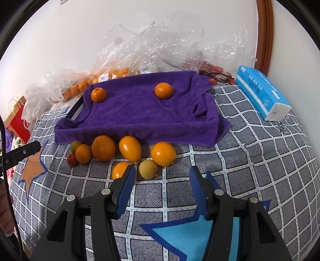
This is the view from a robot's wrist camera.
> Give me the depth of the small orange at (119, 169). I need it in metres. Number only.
0.147
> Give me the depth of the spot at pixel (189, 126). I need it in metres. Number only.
0.168
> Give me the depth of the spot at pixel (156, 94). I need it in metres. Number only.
0.265
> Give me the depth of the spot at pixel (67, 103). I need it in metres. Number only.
0.354
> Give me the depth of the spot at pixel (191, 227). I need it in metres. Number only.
0.110
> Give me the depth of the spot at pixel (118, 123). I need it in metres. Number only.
0.236
